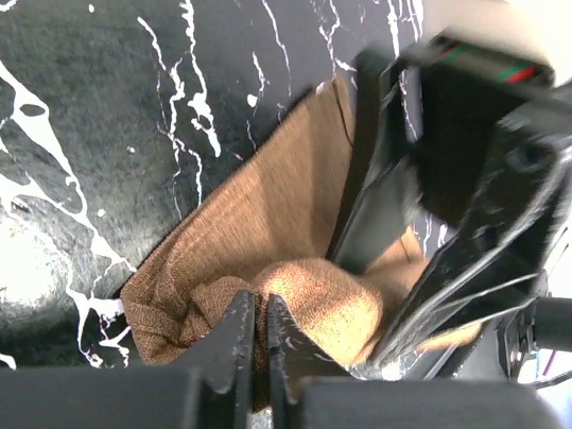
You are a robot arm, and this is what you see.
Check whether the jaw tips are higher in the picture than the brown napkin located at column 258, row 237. no
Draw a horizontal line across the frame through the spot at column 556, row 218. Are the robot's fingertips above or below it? below
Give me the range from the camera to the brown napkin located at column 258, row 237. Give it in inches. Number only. 7.6
